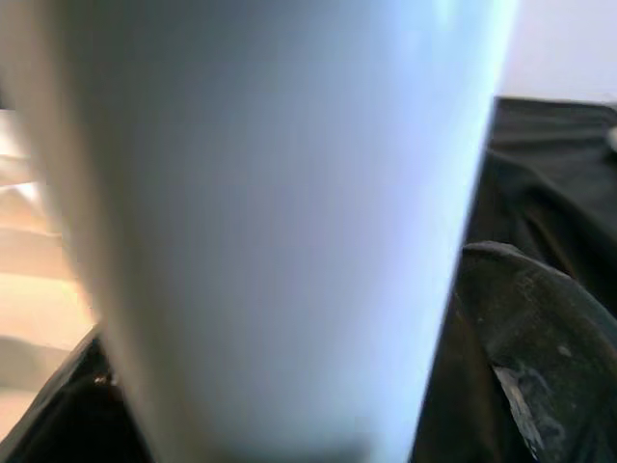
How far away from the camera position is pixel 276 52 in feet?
0.142

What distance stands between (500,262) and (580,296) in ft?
0.041

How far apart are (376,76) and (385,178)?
14 mm

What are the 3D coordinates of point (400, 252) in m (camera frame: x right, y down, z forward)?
(0.017, 0.005, 0.071)

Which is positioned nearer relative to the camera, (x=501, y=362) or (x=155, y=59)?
(x=155, y=59)

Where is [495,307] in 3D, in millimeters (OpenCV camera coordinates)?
(32, 14, 66)

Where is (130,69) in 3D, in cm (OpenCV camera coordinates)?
(-2.0, -1.8, 4.4)

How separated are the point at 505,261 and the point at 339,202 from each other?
0.036 meters

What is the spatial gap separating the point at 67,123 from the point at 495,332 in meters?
0.071

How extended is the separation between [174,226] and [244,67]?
0.021 meters

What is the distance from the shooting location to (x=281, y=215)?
0.048 m

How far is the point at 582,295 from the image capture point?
0.062 metres

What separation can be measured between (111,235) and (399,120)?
43 mm

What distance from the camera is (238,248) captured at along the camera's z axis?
49mm

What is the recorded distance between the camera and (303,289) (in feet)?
0.170

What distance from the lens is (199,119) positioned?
0.045m

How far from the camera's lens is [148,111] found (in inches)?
1.77

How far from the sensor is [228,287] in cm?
5.0

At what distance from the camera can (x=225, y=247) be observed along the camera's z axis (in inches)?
1.91
